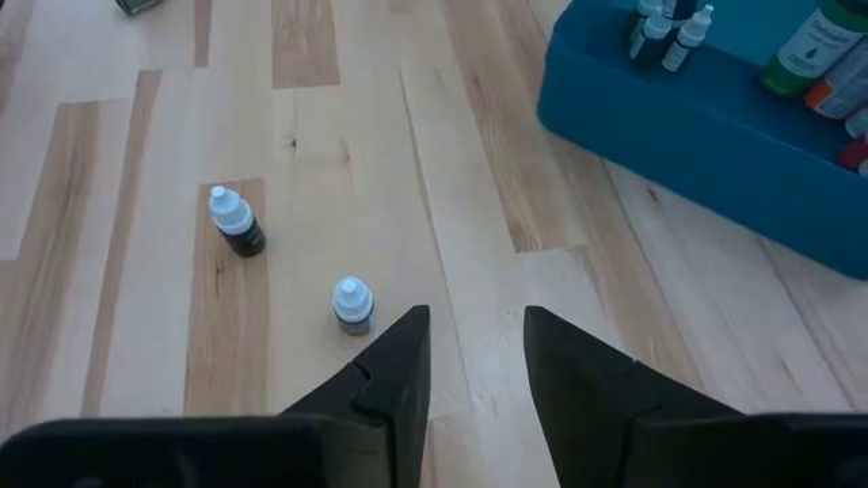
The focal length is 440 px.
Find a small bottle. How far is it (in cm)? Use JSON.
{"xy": [692, 34], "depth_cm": 31.3}
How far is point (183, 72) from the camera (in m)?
0.301
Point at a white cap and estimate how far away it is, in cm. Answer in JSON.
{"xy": [354, 298], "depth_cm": 19.1}
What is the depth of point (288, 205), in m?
0.258
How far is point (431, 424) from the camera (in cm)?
20.9
